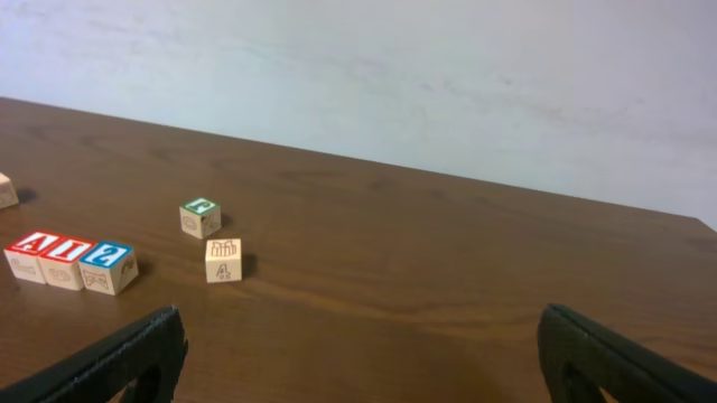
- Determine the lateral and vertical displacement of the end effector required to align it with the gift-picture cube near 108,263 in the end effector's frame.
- Move the gripper 20.1 centimetres to the left and 9.7 centimetres down.
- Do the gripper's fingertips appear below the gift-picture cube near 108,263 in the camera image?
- Yes.
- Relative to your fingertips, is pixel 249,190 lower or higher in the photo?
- Pixel 249,190 is higher in the photo.
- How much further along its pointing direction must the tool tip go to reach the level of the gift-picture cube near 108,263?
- 17.1 centimetres ahead.
